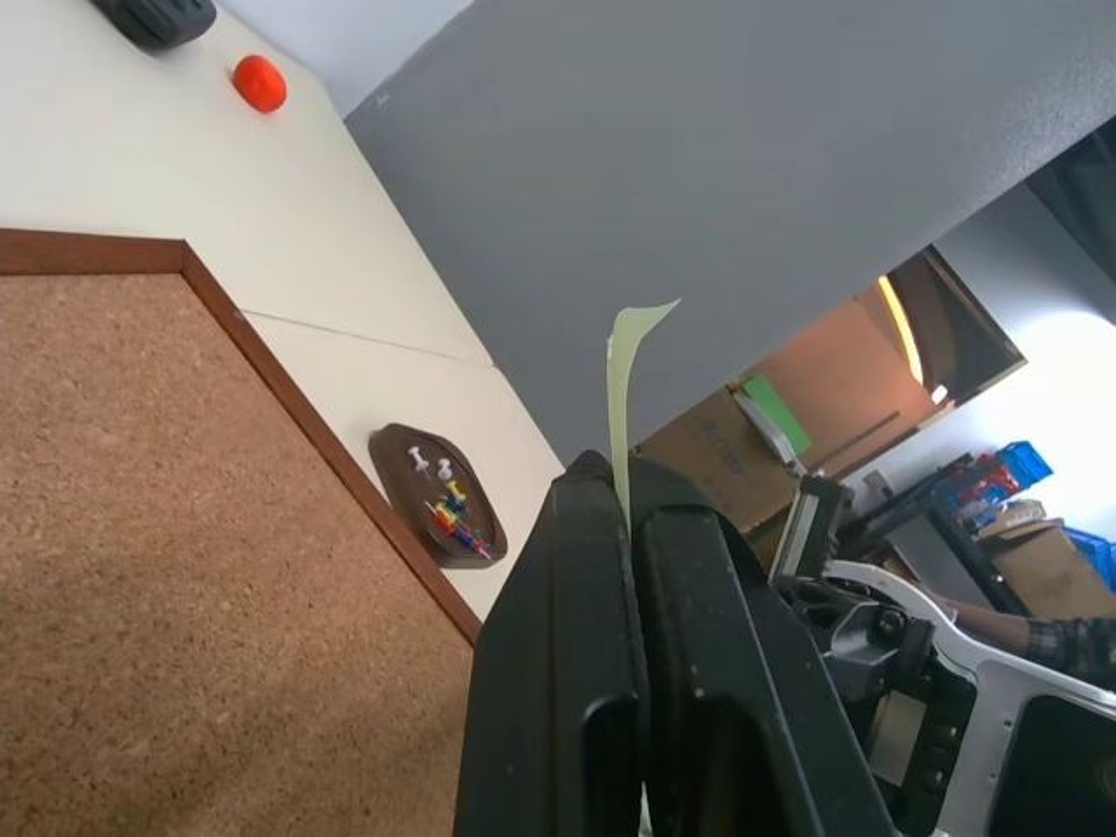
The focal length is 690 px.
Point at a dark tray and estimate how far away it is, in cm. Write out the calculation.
Pixel: (408, 489)
Opposite edges: (397, 423), (476, 567)
Size in the image = sqrt((476 - 397)**2 + (567 - 423)**2) = 164 px
True size ~ 9.2 cm
Distance = focal length * true size / size in the image = 690 * 9.2 / 164 = 38.7 cm
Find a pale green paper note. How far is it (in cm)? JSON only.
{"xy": [633, 323], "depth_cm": 11.4}
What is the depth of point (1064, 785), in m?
0.139
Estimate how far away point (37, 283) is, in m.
0.223
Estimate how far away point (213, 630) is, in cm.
20.2
